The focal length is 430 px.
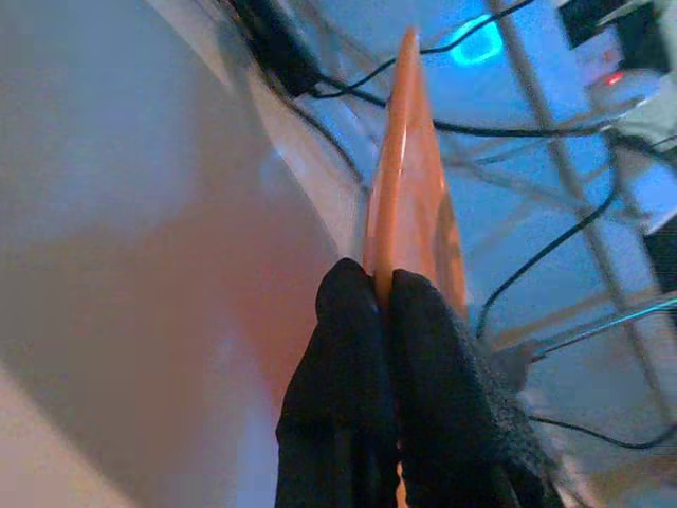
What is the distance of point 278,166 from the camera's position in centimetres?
28.9

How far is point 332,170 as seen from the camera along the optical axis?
0.391 m

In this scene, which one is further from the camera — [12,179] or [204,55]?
[204,55]

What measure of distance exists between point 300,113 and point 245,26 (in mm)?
82

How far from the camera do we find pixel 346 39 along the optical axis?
40.9cm

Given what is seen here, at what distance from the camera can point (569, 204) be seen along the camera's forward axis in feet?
1.568

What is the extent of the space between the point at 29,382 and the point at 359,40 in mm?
404

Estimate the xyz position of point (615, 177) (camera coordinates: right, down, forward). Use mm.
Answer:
(283, -83, 443)

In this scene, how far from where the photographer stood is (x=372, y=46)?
412mm

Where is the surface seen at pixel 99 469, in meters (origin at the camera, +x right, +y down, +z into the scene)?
(-0.055, 0.048, 0.095)

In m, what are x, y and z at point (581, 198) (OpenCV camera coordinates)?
(0.258, -0.063, 0.462)

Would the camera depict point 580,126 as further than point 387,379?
Yes

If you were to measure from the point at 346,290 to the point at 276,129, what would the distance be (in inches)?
10.38

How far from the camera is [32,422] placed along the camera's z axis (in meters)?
0.089

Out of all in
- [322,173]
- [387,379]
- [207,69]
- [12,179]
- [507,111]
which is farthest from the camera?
[507,111]

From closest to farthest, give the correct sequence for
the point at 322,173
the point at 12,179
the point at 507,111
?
1. the point at 12,179
2. the point at 322,173
3. the point at 507,111

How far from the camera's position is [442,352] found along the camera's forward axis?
0.066 meters

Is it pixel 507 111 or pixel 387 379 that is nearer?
pixel 387 379

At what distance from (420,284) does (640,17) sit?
521 millimetres

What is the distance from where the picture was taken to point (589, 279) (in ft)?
1.692

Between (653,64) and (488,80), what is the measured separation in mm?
187

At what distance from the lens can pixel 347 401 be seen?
6.1cm

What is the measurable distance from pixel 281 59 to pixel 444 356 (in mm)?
362
